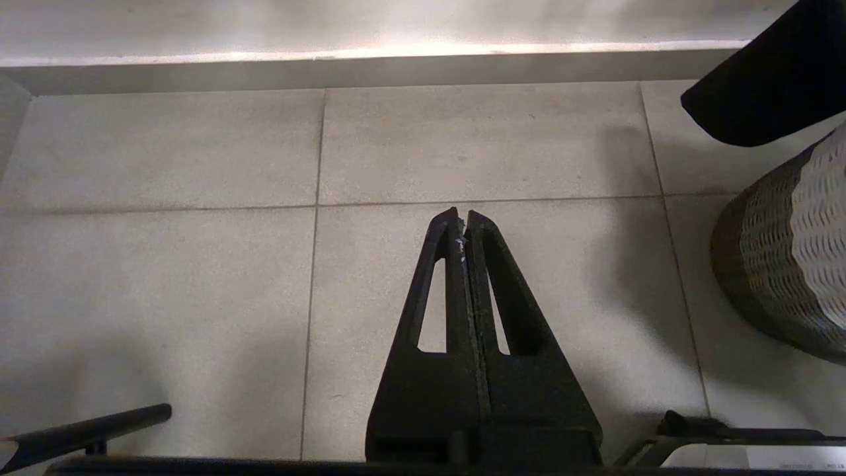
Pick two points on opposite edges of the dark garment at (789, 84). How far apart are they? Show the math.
Real span ≈ 12.3 cm
Edges: (754, 40), (819, 121)
Span in pixels = sqrt((819 - 754)^2 + (121 - 40)^2) = 104 px
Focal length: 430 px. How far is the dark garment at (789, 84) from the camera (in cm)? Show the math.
Depth = focal length * real span / span in pixels = 430 * 12.3 / 104 = 50.9 cm
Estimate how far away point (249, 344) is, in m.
0.690
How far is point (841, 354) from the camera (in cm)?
50.2
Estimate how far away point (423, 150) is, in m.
0.783
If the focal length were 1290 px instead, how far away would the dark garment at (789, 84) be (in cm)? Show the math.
Depth = focal length * real span / span in pixels = 1290 * 12.3 / 104 = 152.6 cm
